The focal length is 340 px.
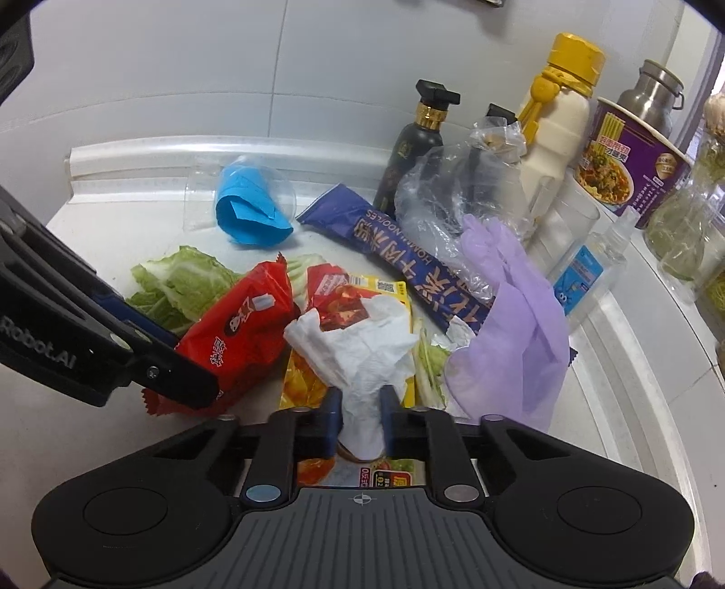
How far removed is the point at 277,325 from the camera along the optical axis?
18.2 centimetres

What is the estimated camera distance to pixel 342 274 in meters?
0.215

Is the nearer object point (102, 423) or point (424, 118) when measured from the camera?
point (102, 423)

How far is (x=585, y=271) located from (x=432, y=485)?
251mm

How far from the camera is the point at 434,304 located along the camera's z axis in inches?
9.47

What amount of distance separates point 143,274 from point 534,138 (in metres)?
0.339

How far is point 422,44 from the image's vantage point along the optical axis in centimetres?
23.4

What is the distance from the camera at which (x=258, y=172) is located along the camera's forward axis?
28.9 cm

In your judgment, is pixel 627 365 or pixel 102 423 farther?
pixel 627 365

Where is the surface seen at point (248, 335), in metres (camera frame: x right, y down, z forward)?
(-0.060, 0.010, 0.167)

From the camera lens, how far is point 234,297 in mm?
164

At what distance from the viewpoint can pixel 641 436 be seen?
0.607 ft

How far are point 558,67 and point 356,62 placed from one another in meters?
0.180

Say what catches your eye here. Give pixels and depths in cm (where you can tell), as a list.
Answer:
- crumpled white tissue [363, 345]: 14.7 cm
- small spray bottle [589, 267]: 23.1 cm
- yellow food packet [399, 295]
- yellow-capped bottle [558, 123]: 21.9 cm
- wrapper [240, 326]: 16.3 cm

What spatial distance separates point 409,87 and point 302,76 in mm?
101

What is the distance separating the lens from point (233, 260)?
258 millimetres

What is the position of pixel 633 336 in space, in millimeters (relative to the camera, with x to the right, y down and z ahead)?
(222, 17, 217)

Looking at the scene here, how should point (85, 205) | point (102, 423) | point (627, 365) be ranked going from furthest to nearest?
point (85, 205)
point (627, 365)
point (102, 423)
